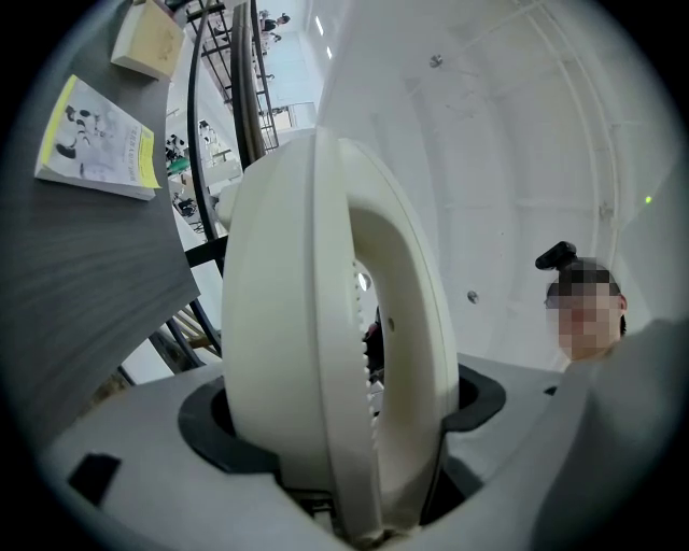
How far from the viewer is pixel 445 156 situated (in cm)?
229.8

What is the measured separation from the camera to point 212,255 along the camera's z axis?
44.2 cm

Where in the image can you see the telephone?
[323, 324]

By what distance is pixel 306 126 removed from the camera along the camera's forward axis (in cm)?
393.3

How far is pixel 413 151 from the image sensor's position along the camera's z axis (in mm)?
2895

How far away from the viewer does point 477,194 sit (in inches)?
79.39

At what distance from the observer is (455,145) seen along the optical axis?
200.0 cm

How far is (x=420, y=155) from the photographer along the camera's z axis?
9.192ft

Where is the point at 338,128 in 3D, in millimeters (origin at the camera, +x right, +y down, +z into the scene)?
(-195, -4267, 3838)

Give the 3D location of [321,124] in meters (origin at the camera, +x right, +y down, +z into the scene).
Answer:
(-0.675, -4.237, 3.620)

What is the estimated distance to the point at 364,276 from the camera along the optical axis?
464.0 cm
